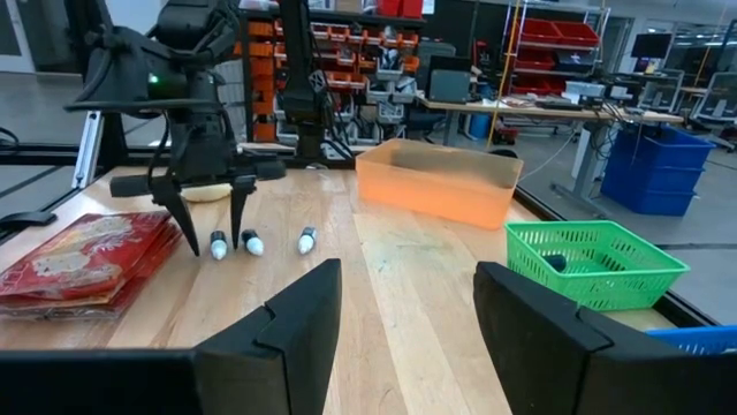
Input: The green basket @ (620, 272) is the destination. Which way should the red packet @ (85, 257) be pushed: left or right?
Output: right
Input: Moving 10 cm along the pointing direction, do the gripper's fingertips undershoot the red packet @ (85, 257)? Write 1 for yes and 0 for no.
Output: 1
